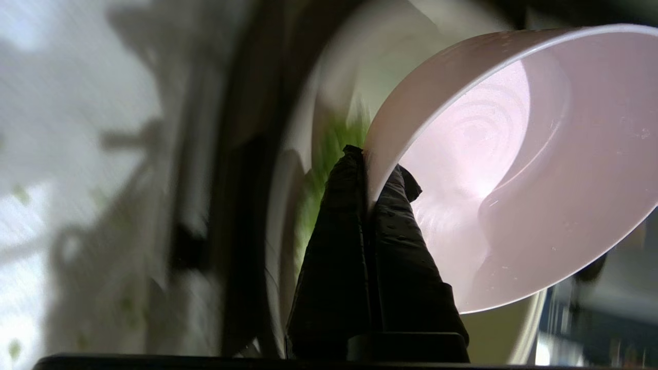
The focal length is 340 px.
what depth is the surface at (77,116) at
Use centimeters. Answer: approx. 21.7 centimeters
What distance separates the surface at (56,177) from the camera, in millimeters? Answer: approx. 212 millimeters
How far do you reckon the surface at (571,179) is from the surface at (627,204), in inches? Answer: approx. 1.0 inches
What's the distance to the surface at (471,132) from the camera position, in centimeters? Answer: approx. 16.5 centimeters
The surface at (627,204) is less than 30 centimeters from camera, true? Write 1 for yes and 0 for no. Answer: 1
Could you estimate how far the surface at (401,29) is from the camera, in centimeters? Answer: approx. 20.8 centimeters
